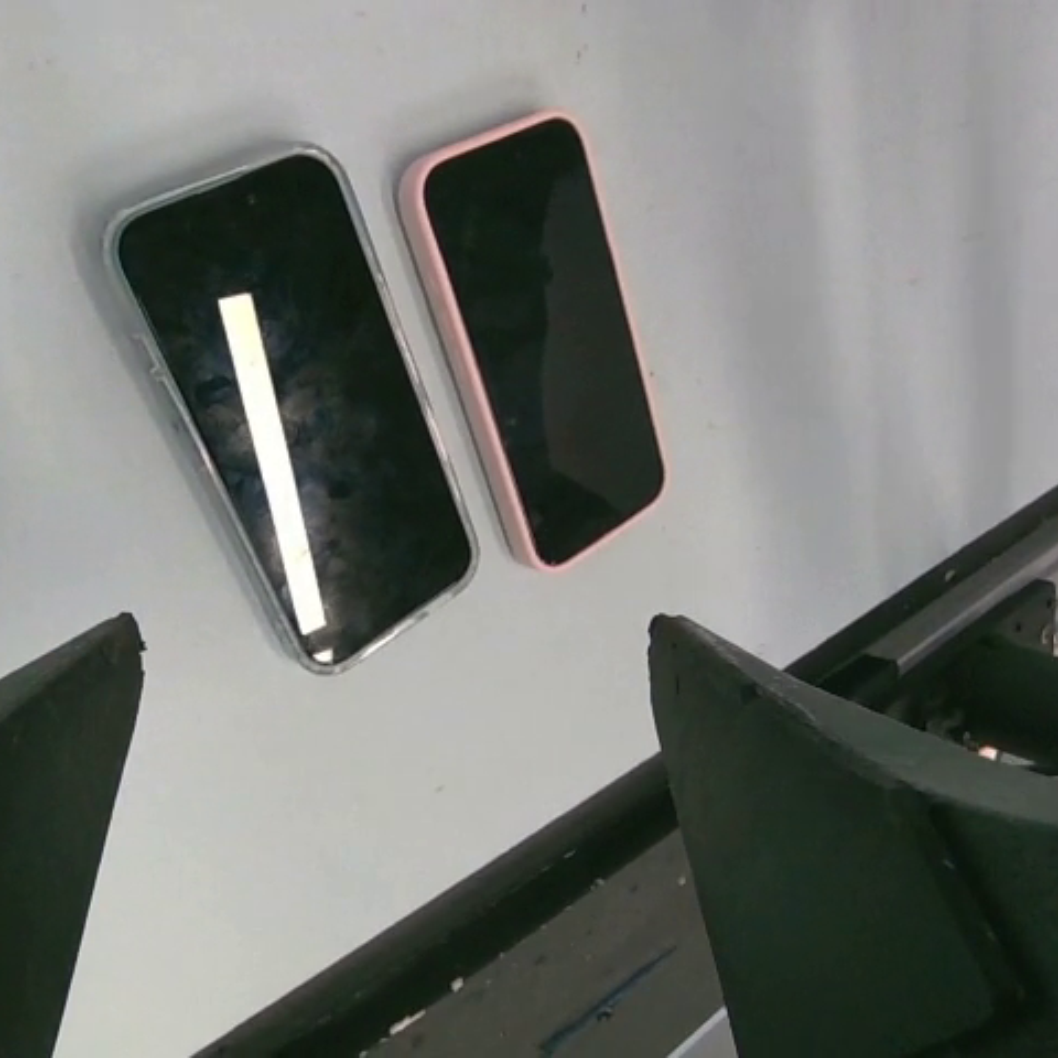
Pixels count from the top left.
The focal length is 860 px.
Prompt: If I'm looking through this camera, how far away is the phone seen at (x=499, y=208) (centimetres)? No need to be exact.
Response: 28

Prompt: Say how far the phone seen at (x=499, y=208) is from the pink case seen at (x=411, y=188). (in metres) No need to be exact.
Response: 0.03

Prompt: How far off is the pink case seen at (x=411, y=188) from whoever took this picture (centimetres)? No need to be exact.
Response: 26

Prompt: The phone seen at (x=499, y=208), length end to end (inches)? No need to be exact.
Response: 6

